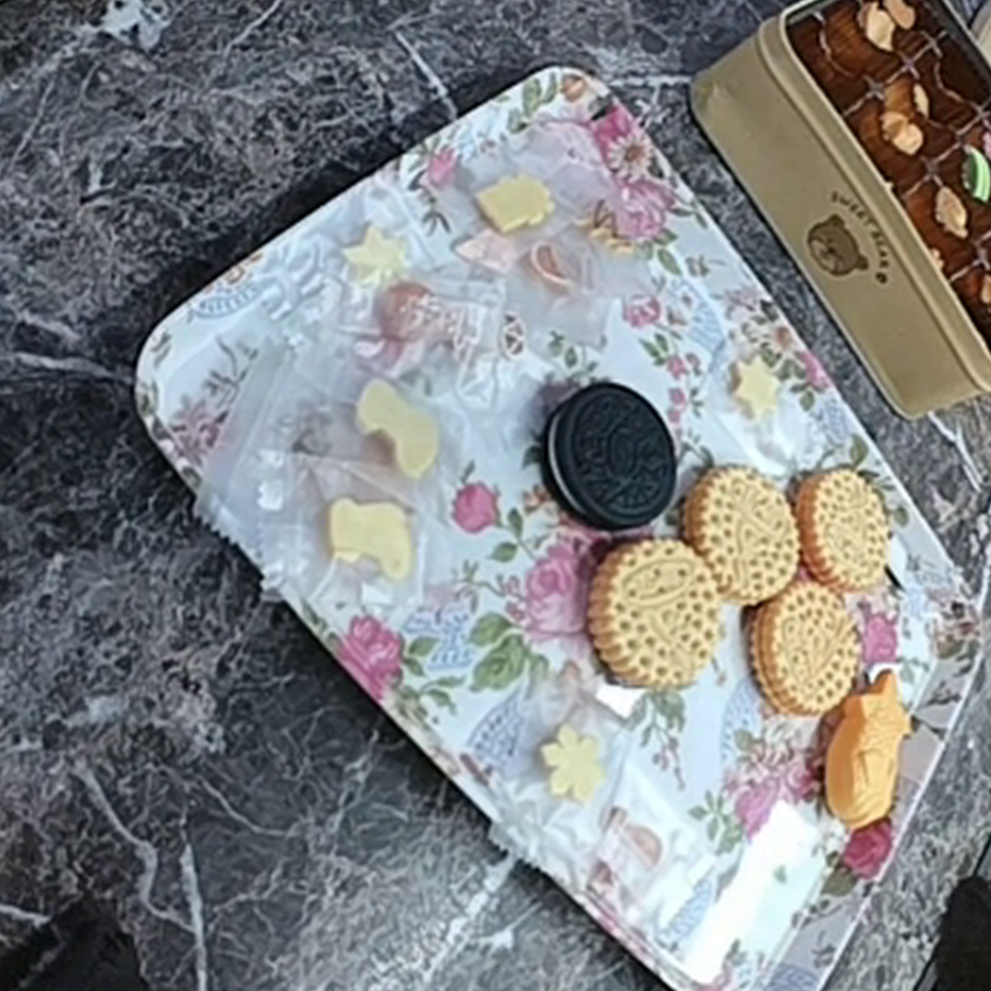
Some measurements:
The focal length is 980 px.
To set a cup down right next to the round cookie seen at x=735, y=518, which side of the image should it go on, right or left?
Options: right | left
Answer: right
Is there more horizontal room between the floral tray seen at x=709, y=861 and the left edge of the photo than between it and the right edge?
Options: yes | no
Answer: yes
